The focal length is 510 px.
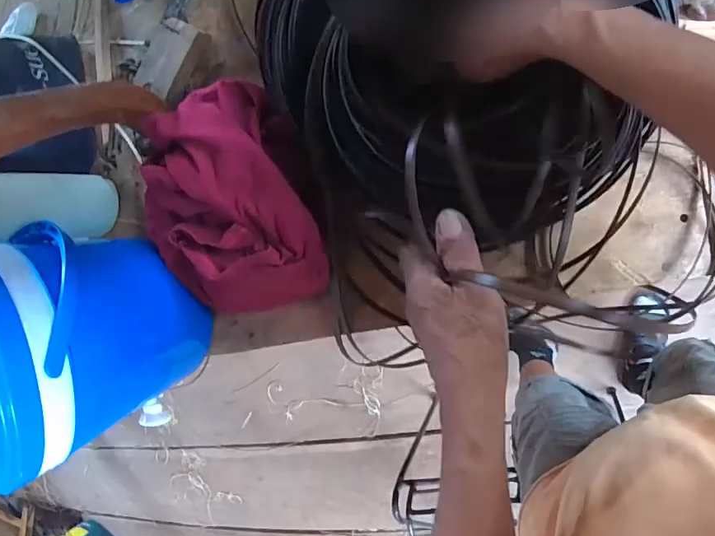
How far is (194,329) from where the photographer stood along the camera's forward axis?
472mm

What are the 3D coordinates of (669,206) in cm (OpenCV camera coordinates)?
(24.1, -5.4, 34.1)

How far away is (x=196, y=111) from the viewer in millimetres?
380

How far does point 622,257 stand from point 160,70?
457 millimetres

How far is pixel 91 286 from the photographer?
334 mm

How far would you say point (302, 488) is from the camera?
1395 mm

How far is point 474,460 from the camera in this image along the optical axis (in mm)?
286

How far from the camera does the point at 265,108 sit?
0.391m

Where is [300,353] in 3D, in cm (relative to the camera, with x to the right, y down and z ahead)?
(-14.9, 21.4, 127.9)

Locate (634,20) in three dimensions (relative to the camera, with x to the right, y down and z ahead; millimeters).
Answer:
(123, -123, 194)

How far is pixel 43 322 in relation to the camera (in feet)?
0.950

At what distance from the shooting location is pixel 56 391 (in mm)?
283

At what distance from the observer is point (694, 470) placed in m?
0.265
